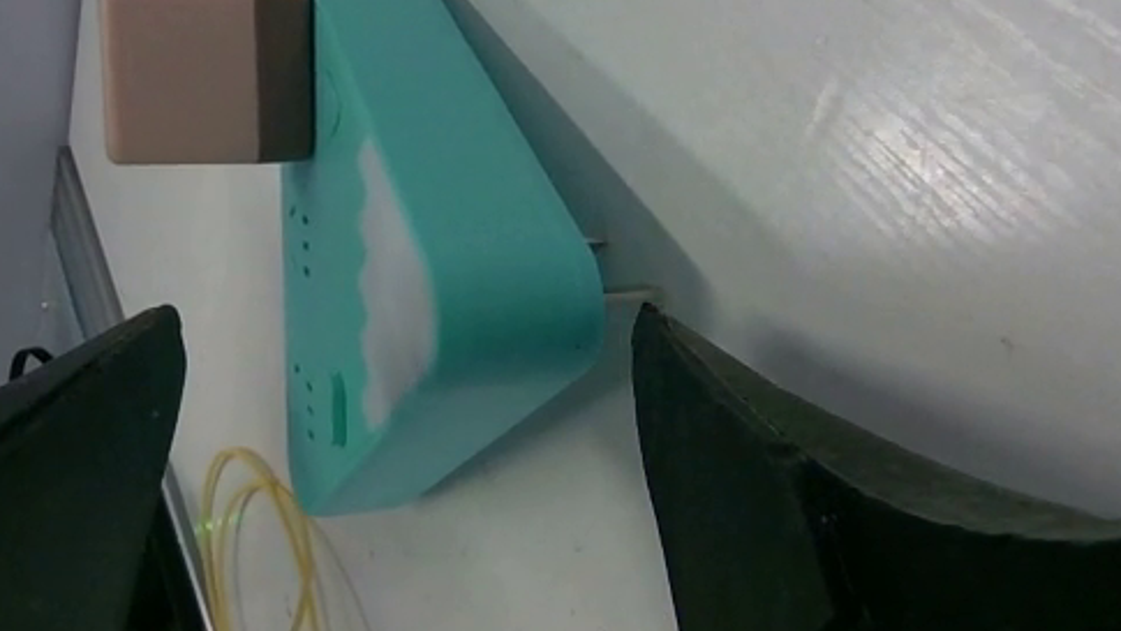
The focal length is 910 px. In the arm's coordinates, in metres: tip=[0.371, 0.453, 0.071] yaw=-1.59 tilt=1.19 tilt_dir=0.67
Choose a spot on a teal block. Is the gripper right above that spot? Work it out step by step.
Teal block: at (442, 271)
Going straight down, the gripper lands at: (410, 327)
Error right in the image ≈ 0.009 m
Error up in the image ≈ 0.010 m
Image right, in the arm's axes = (cos(yaw), sin(yaw)) = (cos(-1.59), sin(-1.59)) = (-0.019, -1.000)
Image up, in the arm's axes = (-sin(yaw), cos(yaw)) = (1.000, -0.019)
Move = error right * image right + error up * image up = 0.009 * (-0.019, -1.000) + 0.010 * (1.000, -0.019) = (0.010, -0.009) m
New position = tip + move = (0.371, 0.453) + (0.010, -0.009) = (0.381, 0.444) m
Distance to move = sqrt(0.010^2 + (-0.009)^2) = 0.013 m
Lined up (within 0.02 m)? 0.013 < 0.02, so yes
